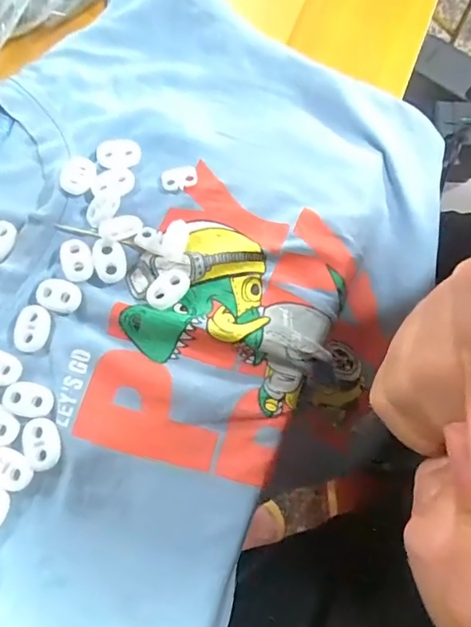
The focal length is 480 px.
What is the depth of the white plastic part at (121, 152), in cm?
25.2
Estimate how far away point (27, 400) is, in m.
0.212
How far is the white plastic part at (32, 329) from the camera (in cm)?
22.5
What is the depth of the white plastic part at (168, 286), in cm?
22.8
